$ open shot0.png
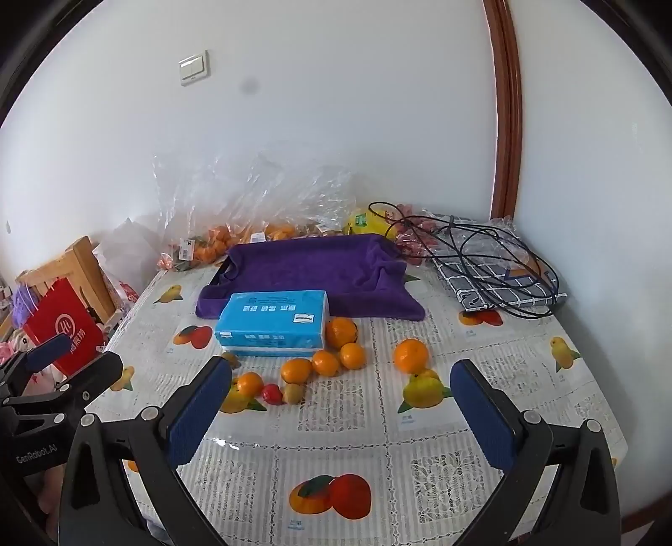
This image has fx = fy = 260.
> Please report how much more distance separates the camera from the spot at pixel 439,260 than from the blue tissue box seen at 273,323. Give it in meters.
0.138
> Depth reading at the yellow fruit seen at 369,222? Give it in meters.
0.583
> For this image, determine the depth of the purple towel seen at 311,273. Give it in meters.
0.512
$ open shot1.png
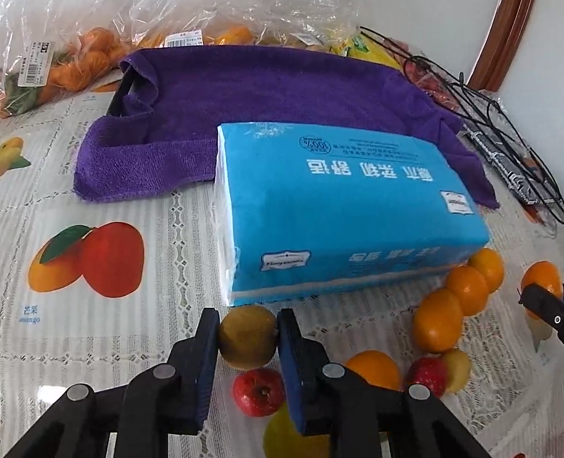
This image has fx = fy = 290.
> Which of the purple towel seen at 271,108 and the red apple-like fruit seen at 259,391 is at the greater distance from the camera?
purple towel
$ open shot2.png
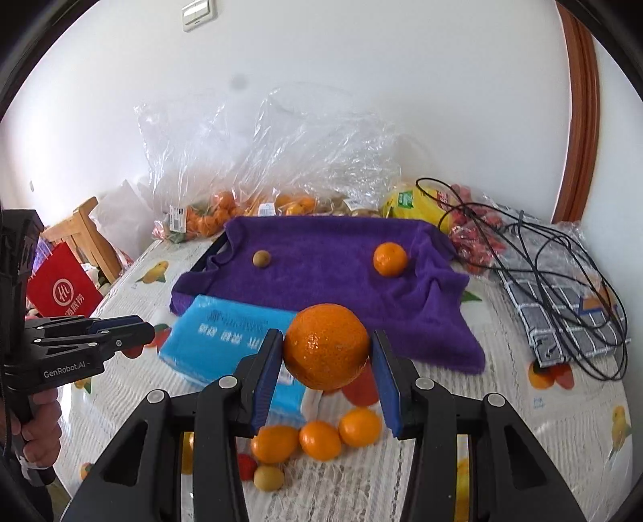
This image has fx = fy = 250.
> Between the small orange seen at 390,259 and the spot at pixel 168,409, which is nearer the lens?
spot at pixel 168,409
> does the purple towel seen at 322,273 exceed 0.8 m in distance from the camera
no
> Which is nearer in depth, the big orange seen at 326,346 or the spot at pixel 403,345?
big orange seen at 326,346
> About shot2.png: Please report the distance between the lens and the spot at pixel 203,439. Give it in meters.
0.049
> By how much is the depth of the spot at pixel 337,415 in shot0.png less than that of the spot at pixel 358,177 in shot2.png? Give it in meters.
0.115
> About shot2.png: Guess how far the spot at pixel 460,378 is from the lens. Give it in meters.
0.204
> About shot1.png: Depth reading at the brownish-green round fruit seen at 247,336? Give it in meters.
0.101
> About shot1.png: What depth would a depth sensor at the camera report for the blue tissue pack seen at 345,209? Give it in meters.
0.121
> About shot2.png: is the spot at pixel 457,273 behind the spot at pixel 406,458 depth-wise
yes
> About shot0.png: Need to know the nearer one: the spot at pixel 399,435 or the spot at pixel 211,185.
spot at pixel 399,435
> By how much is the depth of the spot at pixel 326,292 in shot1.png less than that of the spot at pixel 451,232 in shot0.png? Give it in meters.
0.386
